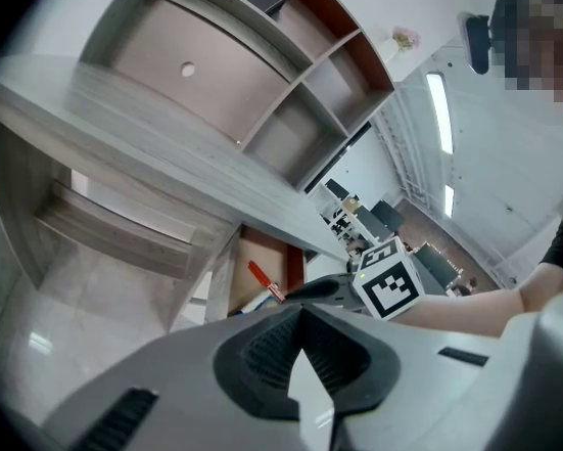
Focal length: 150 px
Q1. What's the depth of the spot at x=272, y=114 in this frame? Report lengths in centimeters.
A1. It's 46 centimeters away.

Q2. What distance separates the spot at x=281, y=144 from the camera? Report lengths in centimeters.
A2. Looks like 54 centimeters.

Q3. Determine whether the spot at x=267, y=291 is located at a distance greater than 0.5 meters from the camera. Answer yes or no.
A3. No.

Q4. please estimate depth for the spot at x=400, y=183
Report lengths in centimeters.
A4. 461 centimeters or so.

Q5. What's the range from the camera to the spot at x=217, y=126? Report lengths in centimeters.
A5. It's 45 centimeters away.

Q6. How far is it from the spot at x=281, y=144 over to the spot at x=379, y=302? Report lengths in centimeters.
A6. Somewhere around 56 centimeters.

